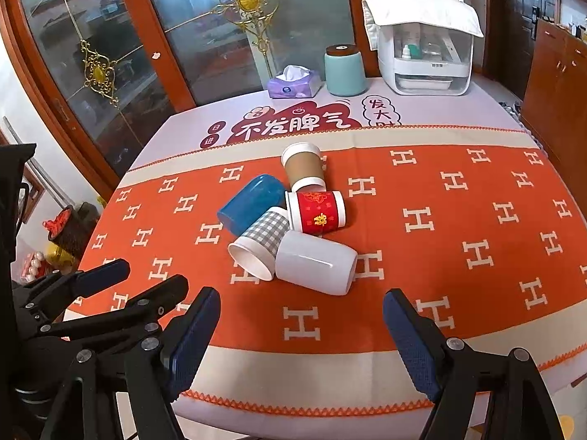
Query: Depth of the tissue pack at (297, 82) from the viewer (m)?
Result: 0.651 m.
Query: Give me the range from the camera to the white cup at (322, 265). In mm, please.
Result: 307 mm.
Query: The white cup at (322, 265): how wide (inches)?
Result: 2.6 in.
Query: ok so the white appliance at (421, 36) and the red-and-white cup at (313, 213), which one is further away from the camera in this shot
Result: The white appliance.
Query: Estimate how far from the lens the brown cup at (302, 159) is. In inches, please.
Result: 16.0 in.
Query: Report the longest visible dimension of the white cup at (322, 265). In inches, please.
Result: 3.9 in.
